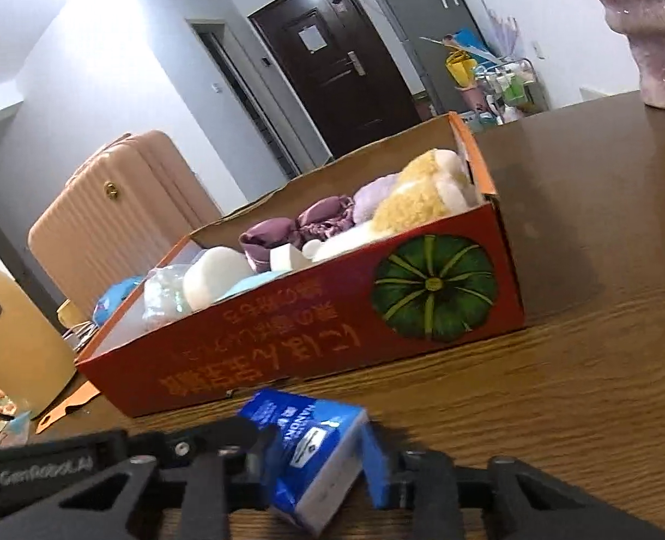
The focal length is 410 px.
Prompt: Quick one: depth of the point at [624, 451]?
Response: ~0.104 m

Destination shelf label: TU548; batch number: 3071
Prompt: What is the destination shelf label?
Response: Shelf label TU548

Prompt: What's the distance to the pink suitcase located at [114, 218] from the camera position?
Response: ~0.519 m

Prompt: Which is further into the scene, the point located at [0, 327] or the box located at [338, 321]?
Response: The point located at [0, 327]

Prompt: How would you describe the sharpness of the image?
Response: The image is somewhat soft, and fine details are not crisply rendered.

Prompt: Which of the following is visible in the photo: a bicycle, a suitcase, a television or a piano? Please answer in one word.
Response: Suitcase

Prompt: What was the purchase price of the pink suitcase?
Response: The photo cannot show this.

